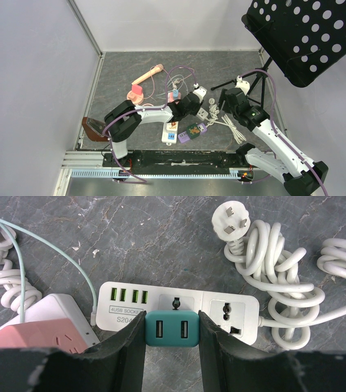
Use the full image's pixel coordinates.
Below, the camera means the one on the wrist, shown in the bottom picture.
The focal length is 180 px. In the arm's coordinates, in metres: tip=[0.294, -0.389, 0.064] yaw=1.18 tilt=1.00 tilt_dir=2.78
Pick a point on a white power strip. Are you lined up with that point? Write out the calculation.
White power strip: pixel (124, 312)
Where the gripper would land, going straight down: (173, 316)
Offset right in the image: about -0.050 m
Offset up in the image: about 0.003 m
Image right, in the arm's axes = (cos(yaw), sin(yaw)) = (cos(1.18), sin(1.18)) = (0.381, 0.925)
Image up, in the arm's axes = (-sin(yaw), cos(yaw)) = (-0.925, 0.381)
Move = offset right * image right + offset up * image up = -0.050 * (0.381, 0.925) + 0.003 * (-0.925, 0.381) = (-0.022, -0.045) m
Target = tip + move = (0.294, -0.389) + (-0.022, -0.045) = (0.272, -0.434) m
Distance to move = sqrt((-0.022)^2 + (-0.045)^2) = 0.050 m
Lined up (within 0.02 m)? 0.050 >= 0.02, so no
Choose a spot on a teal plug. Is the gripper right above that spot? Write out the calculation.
Teal plug: pixel (171, 332)
Where the gripper would land, going straight down: (173, 316)
Offset right in the image: about 0.000 m
Offset up in the image: about -0.012 m
Image right, in the arm's axes = (cos(yaw), sin(yaw)) = (cos(1.18), sin(1.18)) = (0.381, 0.925)
Image up, in the arm's axes = (-sin(yaw), cos(yaw)) = (-0.925, 0.381)
Move = offset right * image right + offset up * image up = 0.000 * (0.381, 0.925) + (-0.012) * (-0.925, 0.381) = (0.011, -0.005) m
Target = tip + move = (0.294, -0.389) + (0.011, -0.005) = (0.305, -0.394) m
Distance to move = sqrt(0.011^2 + (-0.005)^2) = 0.012 m
Lined up (within 0.02 m)? 0.012 < 0.02, so yes
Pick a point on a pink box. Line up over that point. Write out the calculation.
Pink box: pixel (44, 335)
Where the gripper would land, going straight down: (173, 316)
Offset right in the image: about -0.097 m
Offset up in the image: about -0.015 m
Image right, in the arm's axes = (cos(yaw), sin(yaw)) = (cos(1.18), sin(1.18)) = (0.381, 0.925)
Image up, in the arm's axes = (-sin(yaw), cos(yaw)) = (-0.925, 0.381)
Move = offset right * image right + offset up * image up = -0.097 * (0.381, 0.925) + (-0.015) * (-0.925, 0.381) = (-0.023, -0.095) m
Target = tip + move = (0.294, -0.389) + (-0.023, -0.095) = (0.271, -0.484) m
Distance to move = sqrt((-0.023)^2 + (-0.095)^2) = 0.098 m
Lined up before moving (within 0.02 m)? 0.098 >= 0.02, so no
